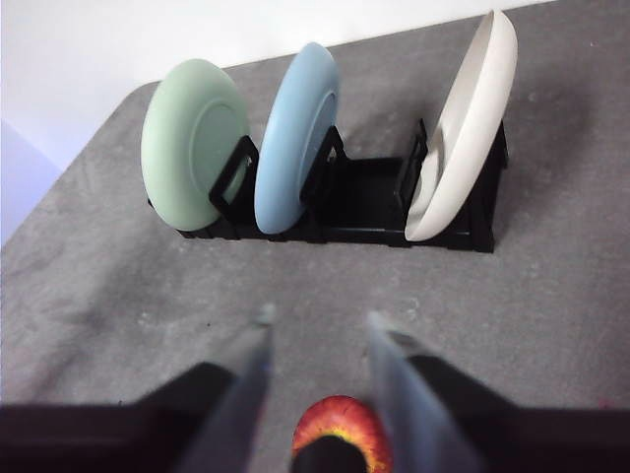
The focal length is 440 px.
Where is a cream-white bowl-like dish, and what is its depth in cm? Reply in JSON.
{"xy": [465, 133], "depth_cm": 29.1}
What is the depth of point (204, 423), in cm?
7.4
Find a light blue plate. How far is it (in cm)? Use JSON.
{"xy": [293, 136], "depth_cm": 37.5}
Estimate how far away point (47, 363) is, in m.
0.564
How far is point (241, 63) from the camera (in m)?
0.858
